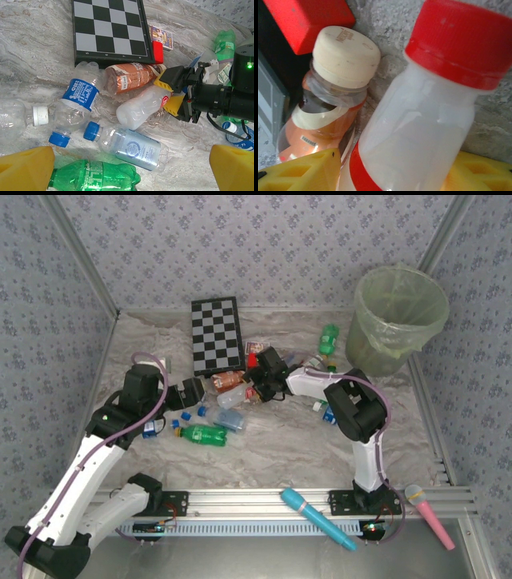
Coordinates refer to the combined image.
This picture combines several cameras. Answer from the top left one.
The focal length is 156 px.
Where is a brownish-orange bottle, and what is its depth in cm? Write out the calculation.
Pixel: (131, 76)
Edge pixels: (133, 62), (137, 88)
Size in pixels = √((137 - 133)² + (88 - 62)²) = 26 px
Actual size ≈ 5.4 cm
Depth = focal length · actual size / size in pixels = 156 · 5.4 / 26 = 32.4 cm
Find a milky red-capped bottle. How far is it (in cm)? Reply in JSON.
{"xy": [143, 106], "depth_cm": 30.3}
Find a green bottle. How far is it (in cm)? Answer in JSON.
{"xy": [95, 177], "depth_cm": 23.2}
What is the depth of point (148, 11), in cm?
47.6
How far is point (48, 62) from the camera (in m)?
0.313
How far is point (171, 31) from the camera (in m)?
0.493
